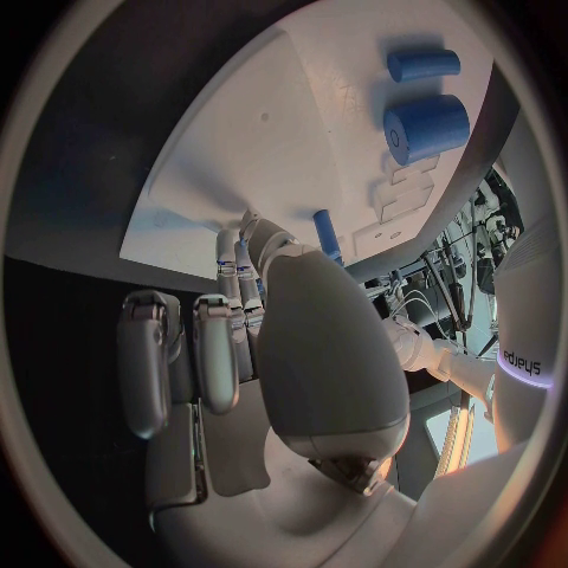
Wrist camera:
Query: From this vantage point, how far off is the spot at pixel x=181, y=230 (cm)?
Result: Roughly 14.0cm.
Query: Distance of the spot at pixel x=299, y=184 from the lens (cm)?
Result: Roughly 12.2cm.
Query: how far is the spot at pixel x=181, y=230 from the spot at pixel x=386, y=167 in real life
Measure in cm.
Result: Roughly 20.2cm.
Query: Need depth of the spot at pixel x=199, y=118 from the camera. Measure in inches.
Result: Roughly 2.4in.
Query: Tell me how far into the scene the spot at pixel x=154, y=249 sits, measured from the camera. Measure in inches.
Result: Roughly 6.0in.
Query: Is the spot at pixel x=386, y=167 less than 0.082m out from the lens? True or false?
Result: False.
